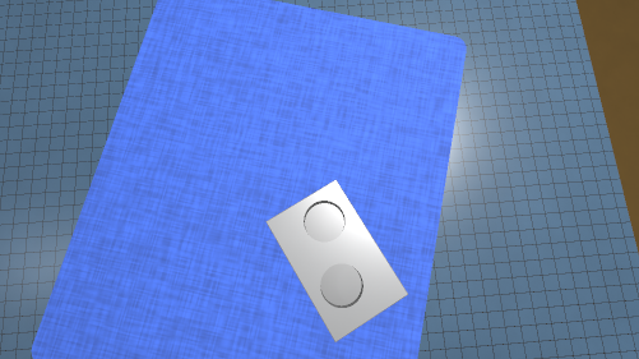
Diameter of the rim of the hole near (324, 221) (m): 0.028 m
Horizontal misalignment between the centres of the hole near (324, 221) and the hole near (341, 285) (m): 0.044 m
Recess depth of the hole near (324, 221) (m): 0.013 m
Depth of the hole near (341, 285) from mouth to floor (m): 0.011 m
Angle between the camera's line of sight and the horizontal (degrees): 78°
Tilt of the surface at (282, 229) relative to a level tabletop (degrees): 0°
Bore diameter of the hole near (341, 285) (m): 0.028 m
